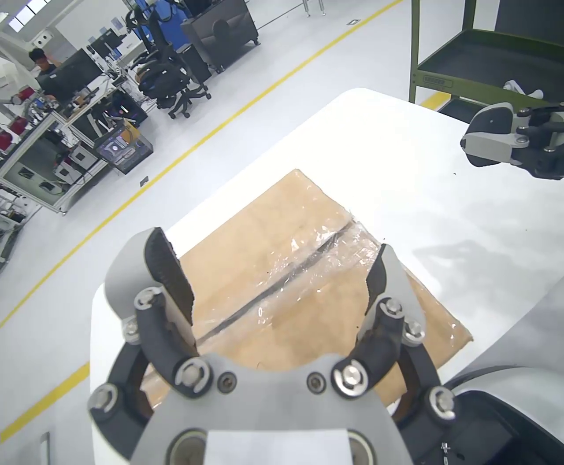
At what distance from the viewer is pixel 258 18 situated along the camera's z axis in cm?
378.2

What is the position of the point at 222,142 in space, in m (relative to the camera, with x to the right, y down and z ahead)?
(-0.499, -0.894, 2.010)

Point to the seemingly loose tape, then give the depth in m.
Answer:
(316,251), 0.212 m

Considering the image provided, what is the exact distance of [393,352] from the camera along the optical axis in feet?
0.238

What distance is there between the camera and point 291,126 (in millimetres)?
1701

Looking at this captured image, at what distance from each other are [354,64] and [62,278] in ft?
11.308

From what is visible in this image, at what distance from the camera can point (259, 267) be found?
0.753 feet

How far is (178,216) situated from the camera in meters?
1.681

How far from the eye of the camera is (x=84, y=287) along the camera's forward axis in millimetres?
1721

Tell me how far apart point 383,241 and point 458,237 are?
0.108 meters

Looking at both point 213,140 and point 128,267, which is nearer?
point 128,267

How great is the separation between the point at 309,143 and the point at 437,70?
2.147 feet

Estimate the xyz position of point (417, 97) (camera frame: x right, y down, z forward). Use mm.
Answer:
(963, -916, 1337)

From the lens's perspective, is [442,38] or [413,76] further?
[442,38]

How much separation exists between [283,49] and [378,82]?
1764 mm

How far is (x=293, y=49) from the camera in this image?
248.9 cm

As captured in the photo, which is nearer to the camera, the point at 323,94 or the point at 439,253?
the point at 439,253

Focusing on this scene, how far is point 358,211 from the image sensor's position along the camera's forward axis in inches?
15.78
